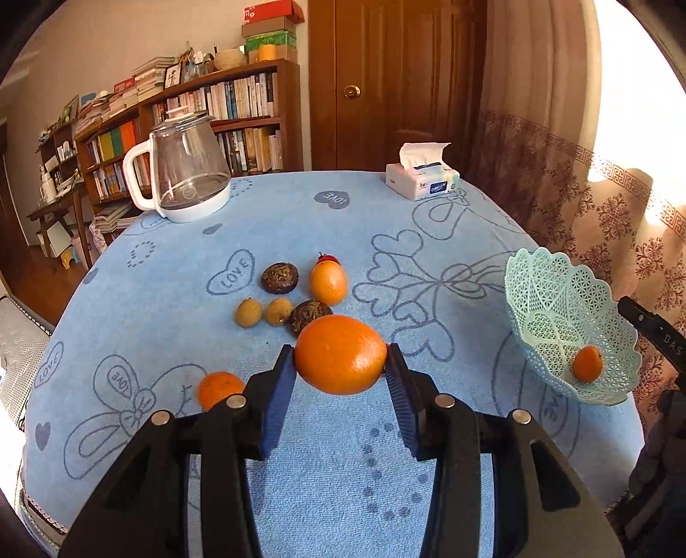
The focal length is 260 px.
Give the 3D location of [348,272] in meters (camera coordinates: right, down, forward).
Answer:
(0.011, -0.012, 0.312)

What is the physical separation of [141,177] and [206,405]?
1.618m

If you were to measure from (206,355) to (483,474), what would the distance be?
10.29 inches

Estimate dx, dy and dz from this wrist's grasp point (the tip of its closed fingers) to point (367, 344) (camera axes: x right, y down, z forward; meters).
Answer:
(0.012, -0.010, -0.025)

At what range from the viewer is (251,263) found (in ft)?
1.055

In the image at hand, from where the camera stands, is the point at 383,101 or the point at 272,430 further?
the point at 383,101

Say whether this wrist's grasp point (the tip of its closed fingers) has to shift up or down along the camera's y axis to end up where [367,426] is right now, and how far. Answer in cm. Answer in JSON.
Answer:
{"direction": "down", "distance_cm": 7.5}

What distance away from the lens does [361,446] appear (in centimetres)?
16.9

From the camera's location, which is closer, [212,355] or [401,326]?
[212,355]

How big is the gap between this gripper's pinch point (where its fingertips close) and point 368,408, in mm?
93

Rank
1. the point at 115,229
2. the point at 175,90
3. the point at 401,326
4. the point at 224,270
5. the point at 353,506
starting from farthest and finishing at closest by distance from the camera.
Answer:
the point at 115,229 > the point at 175,90 > the point at 224,270 > the point at 401,326 > the point at 353,506

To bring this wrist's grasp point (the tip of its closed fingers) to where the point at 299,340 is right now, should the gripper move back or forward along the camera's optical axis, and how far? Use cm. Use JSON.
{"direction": "back", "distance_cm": 1.9}

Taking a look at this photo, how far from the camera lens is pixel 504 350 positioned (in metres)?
0.225

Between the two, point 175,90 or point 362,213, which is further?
point 175,90

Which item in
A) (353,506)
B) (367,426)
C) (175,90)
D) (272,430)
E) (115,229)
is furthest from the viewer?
(115,229)

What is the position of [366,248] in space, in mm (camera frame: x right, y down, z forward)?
(35, -45, 344)

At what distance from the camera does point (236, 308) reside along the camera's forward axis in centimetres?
26.9

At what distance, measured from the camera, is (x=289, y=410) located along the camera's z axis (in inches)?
7.46

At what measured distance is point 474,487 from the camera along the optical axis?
0.131 feet

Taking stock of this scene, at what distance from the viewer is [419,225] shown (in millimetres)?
389

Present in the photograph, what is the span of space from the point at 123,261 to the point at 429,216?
1.662 ft

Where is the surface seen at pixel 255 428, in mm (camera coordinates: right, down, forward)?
(-24, 41, 64)

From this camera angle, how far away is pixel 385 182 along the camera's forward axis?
20.11 inches

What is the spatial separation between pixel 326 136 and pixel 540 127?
0.964m

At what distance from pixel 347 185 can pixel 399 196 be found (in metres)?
0.108

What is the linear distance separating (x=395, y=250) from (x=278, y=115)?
0.945m

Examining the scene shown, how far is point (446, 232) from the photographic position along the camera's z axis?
1.243ft
